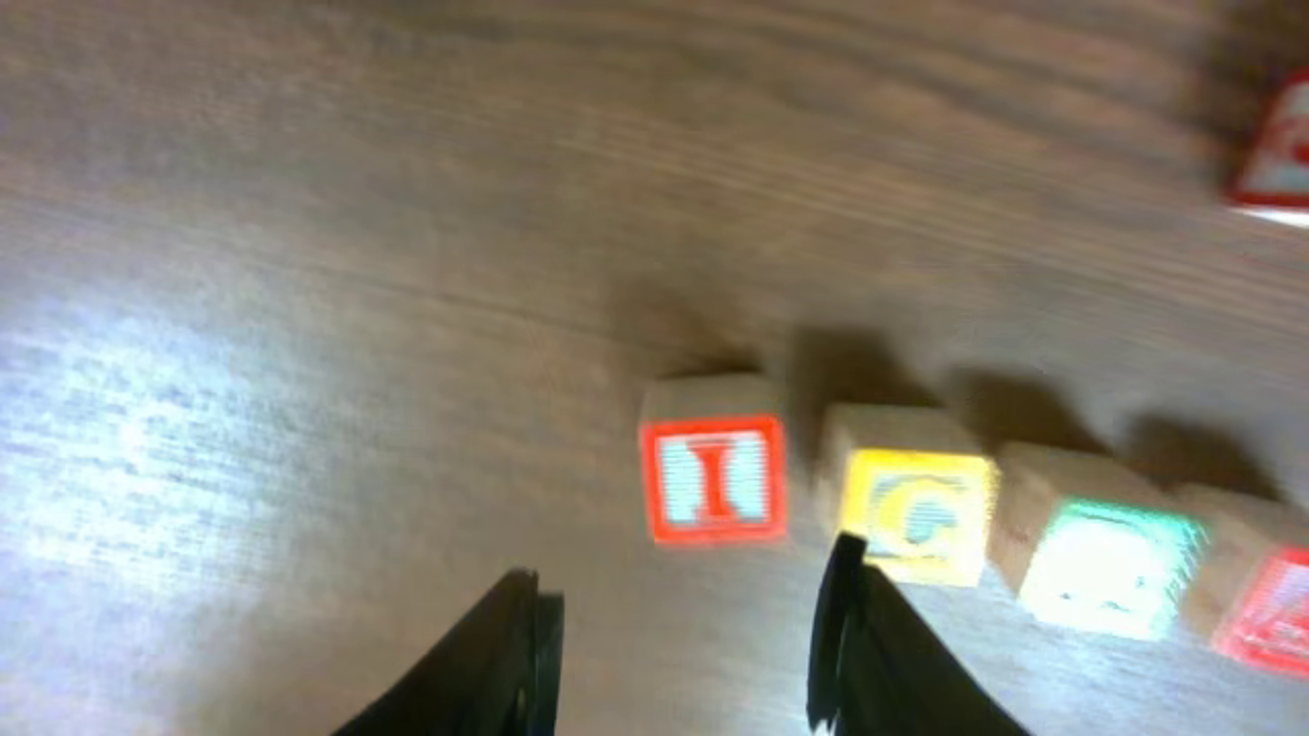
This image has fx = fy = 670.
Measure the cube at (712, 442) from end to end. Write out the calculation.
Physical size ≈ 3.9 cm
Edge pixels: (708, 378), (719, 541)
Apparent size = sqrt((719 - 708)^2 + (541 - 378)^2) = 163 px
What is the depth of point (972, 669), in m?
0.191
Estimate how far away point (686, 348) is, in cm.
16.9
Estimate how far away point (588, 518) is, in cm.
18.5
